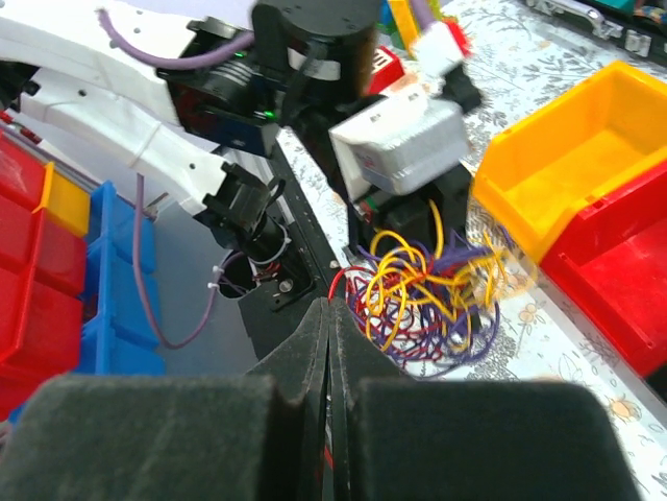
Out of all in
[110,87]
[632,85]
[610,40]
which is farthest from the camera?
[610,40]

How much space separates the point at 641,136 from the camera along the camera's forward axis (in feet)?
1.344

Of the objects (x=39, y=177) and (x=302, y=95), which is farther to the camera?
(x=39, y=177)

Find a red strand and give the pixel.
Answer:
(336, 285)

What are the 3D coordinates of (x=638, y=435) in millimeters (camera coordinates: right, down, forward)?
(234, 139, 311)

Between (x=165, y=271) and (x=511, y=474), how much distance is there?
2.373ft

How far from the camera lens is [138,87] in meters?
0.294

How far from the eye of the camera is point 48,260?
1.711 ft

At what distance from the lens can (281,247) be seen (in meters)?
0.558

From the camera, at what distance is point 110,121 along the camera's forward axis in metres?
0.403

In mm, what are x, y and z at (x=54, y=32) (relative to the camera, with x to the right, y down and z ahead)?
(-196, -156, 284)

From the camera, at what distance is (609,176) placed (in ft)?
1.383

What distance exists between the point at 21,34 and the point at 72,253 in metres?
0.349

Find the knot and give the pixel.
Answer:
(422, 303)

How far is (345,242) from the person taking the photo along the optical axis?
1.777 feet

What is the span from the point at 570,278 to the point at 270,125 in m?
0.281

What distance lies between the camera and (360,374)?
0.267 feet
